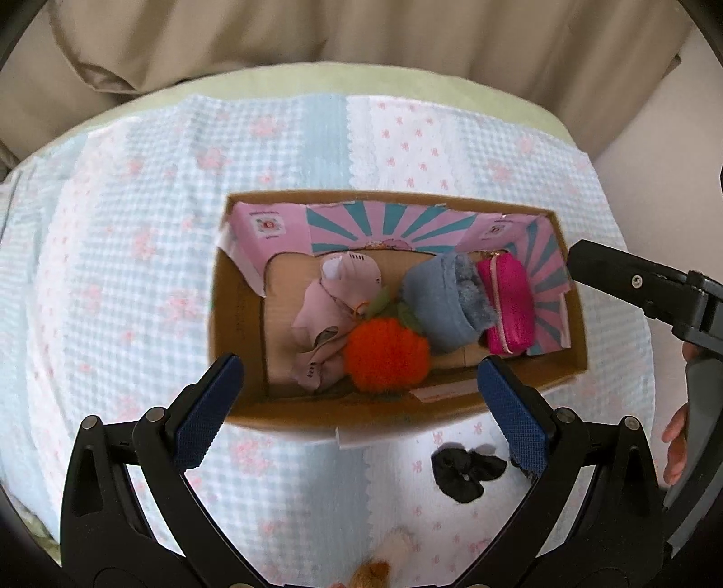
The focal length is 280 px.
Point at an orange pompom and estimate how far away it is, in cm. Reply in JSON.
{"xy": [385, 356], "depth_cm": 22.1}
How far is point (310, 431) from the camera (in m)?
0.163
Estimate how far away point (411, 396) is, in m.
0.206
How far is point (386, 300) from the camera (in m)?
0.250
